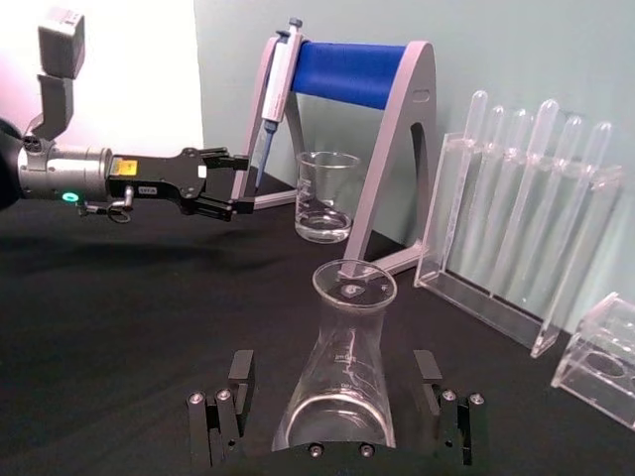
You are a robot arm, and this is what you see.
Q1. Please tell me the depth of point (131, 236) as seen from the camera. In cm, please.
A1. Roughly 55.1 centimeters.

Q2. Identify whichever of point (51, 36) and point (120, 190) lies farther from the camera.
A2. It's point (120, 190).

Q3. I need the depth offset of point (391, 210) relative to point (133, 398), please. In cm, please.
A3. It's 29.2 centimeters farther away.

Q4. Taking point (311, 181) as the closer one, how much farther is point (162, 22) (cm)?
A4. Approximately 40.3 centimeters.

